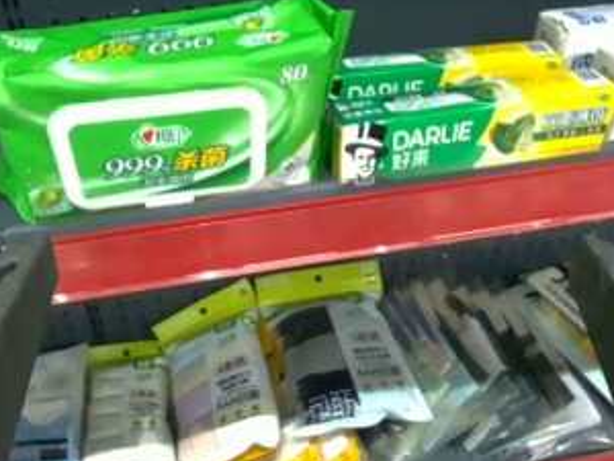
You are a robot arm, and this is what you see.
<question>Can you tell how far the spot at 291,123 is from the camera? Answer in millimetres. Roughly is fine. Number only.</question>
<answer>385</answer>
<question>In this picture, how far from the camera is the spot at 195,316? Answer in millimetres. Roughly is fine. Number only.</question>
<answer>866</answer>
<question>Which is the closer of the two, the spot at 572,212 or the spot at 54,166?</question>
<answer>spot at 54,166</answer>
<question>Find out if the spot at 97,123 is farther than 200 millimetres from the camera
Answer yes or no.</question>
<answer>yes</answer>
